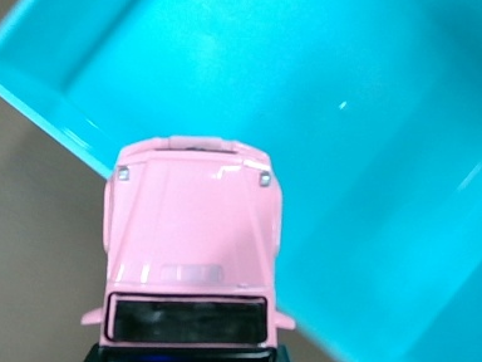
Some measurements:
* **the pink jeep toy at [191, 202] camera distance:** 136 mm
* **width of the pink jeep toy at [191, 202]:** 49 mm
